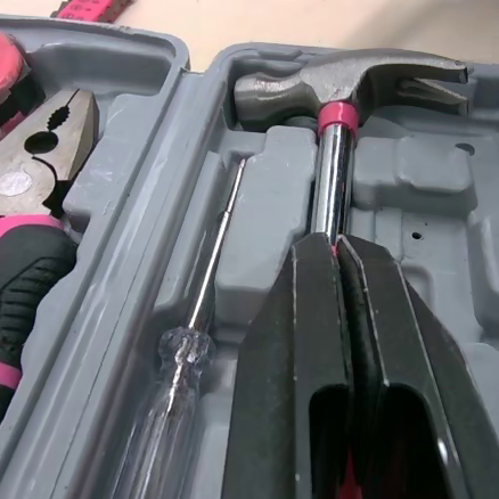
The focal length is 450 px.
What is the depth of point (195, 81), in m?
0.145
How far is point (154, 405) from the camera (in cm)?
9.9
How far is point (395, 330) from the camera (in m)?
0.064
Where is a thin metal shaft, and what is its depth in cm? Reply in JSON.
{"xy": [334, 171], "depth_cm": 12.8}
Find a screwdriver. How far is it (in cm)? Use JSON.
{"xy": [152, 477], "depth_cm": 9.2}
